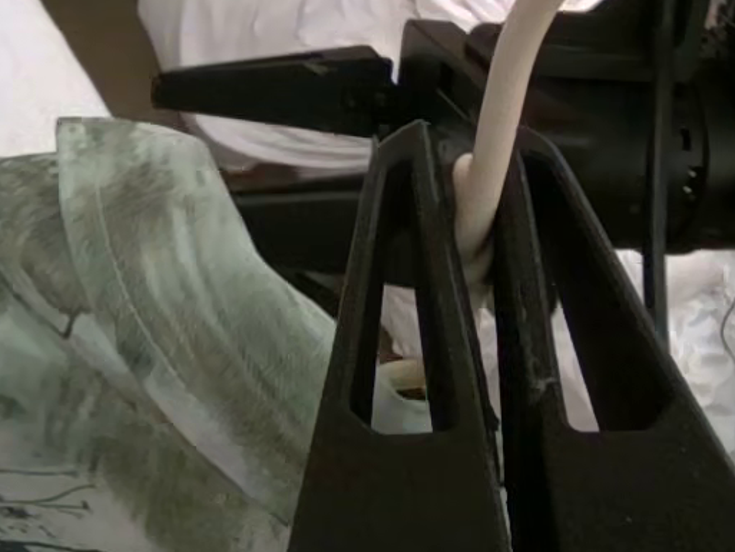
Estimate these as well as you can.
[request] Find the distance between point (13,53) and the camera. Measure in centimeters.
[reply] 100.4 centimeters or so.
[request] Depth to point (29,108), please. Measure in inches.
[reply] It's roughly 38.3 inches from the lens.
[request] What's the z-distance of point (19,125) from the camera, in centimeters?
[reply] Estimated at 95.6 centimeters.
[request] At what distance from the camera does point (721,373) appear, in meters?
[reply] I'd estimate 1.380 meters.
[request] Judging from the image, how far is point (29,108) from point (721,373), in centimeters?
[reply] 101.9 centimeters
